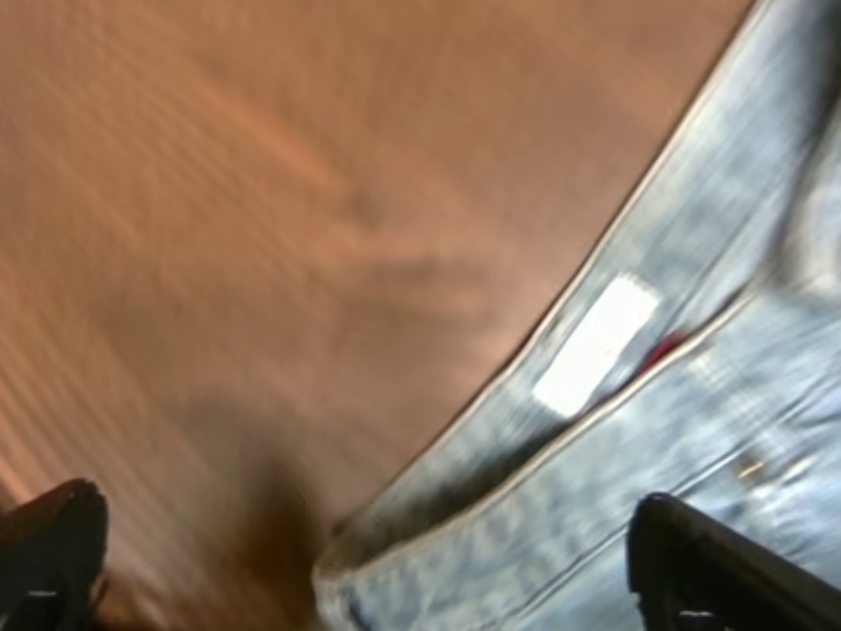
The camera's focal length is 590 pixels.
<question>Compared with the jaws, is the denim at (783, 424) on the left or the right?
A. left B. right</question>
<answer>B. right</answer>
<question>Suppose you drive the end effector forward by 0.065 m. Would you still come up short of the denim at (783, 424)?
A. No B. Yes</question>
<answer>B. Yes</answer>
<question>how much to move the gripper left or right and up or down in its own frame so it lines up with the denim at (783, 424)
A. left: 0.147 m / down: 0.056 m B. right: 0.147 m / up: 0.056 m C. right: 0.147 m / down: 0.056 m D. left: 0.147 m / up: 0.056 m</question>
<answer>C. right: 0.147 m / down: 0.056 m</answer>
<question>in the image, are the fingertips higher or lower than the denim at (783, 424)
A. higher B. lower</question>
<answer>B. lower</answer>
